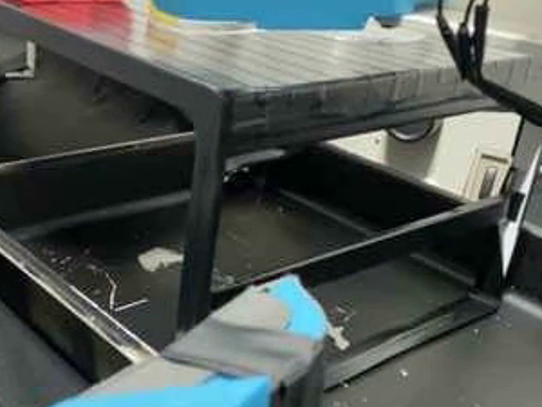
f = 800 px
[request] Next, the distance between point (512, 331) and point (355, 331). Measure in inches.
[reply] 3.8
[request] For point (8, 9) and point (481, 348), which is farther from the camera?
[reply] point (481, 348)
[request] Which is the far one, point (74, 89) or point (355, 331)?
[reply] point (74, 89)
